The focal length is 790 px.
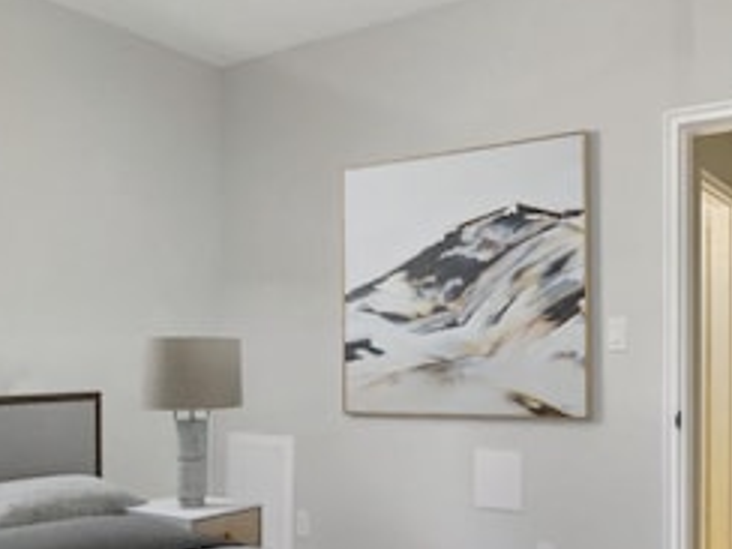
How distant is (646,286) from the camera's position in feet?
9.21

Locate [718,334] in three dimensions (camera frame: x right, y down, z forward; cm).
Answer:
(190, 32, 392)

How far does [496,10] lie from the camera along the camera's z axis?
3.32m

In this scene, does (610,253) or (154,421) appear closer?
(610,253)

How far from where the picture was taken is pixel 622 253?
2885mm

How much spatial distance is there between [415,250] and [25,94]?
66.4 inches

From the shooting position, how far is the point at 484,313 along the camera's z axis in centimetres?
326

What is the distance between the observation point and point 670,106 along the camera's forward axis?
2.78m

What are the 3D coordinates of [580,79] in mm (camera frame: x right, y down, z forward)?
(859, -762, 3041)

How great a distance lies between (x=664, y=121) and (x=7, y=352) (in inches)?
108

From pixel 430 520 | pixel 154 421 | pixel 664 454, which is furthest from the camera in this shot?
pixel 154 421

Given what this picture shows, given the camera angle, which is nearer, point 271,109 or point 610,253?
point 610,253

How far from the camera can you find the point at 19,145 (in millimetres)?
3684

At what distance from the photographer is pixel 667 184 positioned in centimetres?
277

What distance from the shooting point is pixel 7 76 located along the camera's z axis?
12.1 ft

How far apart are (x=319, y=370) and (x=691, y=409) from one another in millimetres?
1827

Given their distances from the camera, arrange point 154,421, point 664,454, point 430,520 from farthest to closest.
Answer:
point 154,421
point 430,520
point 664,454

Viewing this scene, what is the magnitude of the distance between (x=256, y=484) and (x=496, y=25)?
248cm

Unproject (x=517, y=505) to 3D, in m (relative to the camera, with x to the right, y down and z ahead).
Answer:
(0.63, 0.95, 3.11)

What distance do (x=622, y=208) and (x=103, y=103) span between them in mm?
2400

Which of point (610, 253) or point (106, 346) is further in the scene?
point (106, 346)

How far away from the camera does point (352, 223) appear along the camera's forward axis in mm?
3771

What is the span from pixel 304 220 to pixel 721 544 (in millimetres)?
2764
